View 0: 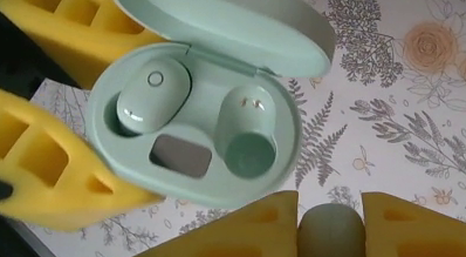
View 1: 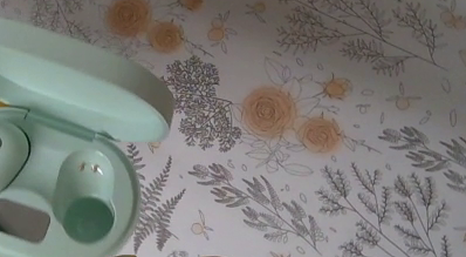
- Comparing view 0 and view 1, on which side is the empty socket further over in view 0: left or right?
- Right.
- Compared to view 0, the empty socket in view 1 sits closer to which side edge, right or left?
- Left.
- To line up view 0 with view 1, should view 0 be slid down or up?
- Down.
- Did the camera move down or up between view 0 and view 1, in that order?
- Up.
